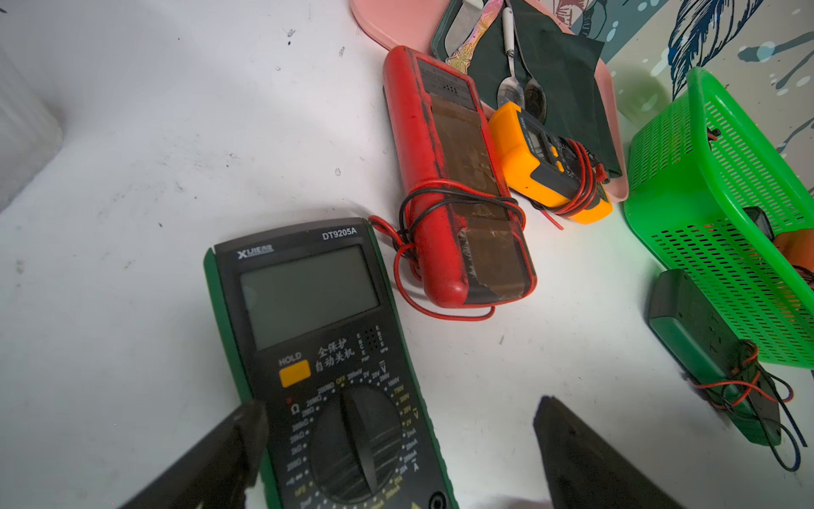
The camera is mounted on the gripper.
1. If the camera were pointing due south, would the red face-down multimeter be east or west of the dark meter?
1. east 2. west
2
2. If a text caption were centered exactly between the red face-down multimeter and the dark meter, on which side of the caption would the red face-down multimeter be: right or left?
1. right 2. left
1
